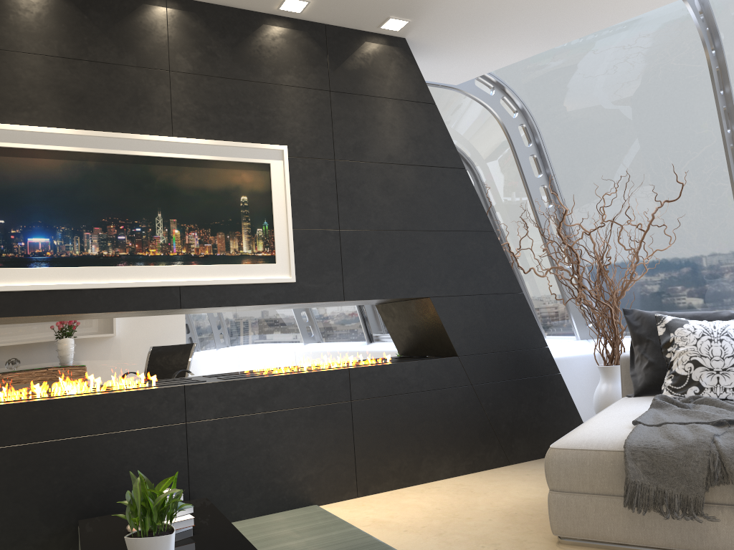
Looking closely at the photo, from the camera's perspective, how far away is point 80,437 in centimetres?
308

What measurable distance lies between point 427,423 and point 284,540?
129 cm

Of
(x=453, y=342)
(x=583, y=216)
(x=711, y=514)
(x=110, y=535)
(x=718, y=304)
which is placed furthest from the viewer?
(x=583, y=216)

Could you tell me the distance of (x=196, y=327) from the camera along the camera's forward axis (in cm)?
377

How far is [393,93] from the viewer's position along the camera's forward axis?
13.6ft

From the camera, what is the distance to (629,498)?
2.51 metres

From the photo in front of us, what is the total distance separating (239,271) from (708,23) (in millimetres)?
3886

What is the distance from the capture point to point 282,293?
12.0 feet

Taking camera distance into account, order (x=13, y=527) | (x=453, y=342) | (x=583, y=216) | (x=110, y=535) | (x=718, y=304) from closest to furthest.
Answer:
(x=110, y=535)
(x=13, y=527)
(x=453, y=342)
(x=718, y=304)
(x=583, y=216)

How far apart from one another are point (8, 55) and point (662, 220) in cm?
492

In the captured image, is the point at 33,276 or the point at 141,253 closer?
the point at 33,276

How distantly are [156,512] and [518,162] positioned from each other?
4614mm

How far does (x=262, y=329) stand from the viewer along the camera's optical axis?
396cm

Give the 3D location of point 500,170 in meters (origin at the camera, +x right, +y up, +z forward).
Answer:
(1.21, 0.94, 5.74)

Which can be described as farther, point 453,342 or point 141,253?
point 453,342

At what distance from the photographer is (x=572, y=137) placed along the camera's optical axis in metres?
5.74

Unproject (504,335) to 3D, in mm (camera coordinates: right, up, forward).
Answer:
(945, -417, 4376)

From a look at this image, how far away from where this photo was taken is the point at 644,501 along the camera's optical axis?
8.16 feet

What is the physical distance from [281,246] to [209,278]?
46 cm

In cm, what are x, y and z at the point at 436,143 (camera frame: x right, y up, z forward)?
(47, 88, 428)

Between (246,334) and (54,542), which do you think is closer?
(54,542)

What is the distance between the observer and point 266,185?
12.0 ft

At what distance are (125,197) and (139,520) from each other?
5.73 ft
